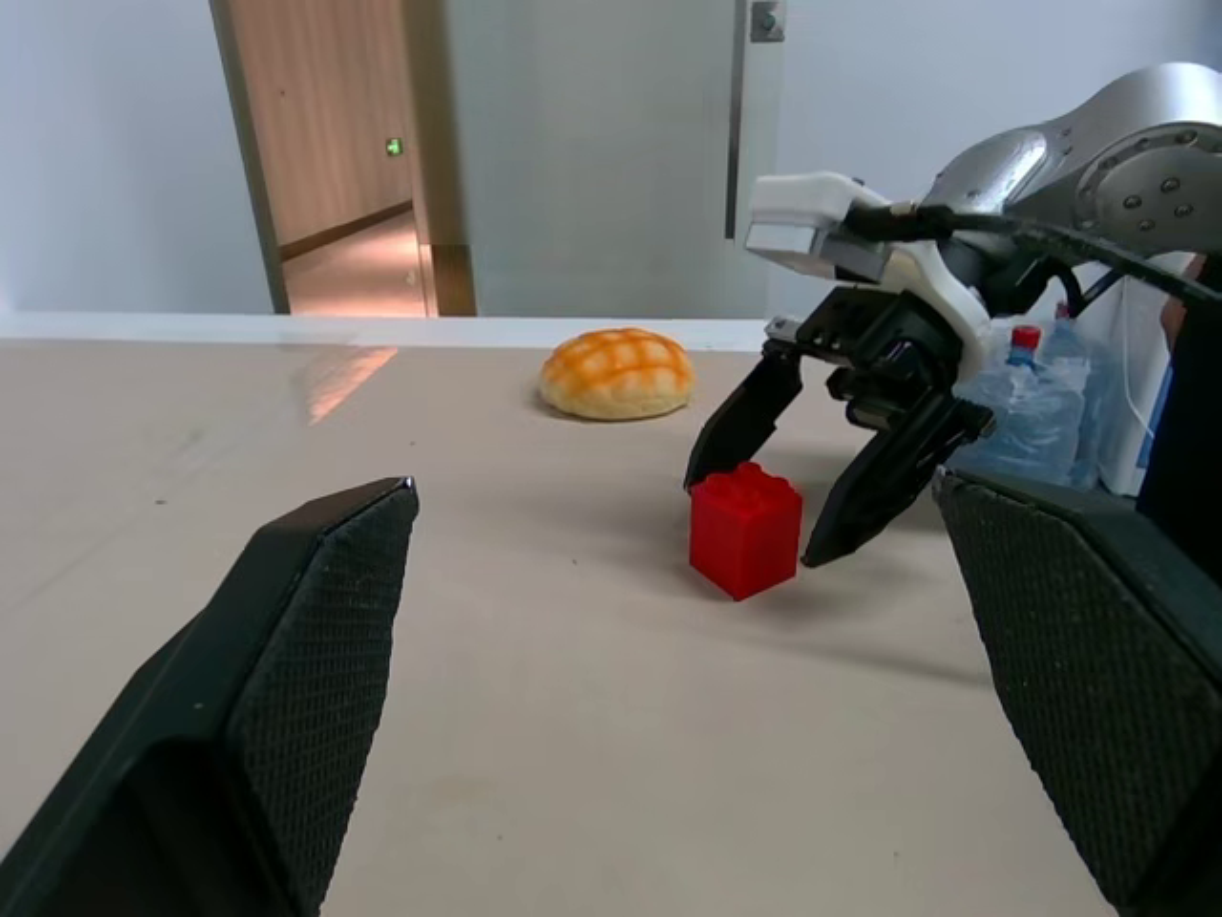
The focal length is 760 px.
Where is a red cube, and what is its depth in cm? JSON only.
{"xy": [745, 511], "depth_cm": 27.2}
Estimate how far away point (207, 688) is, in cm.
5.9
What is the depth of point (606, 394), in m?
0.428
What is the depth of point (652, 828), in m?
0.194
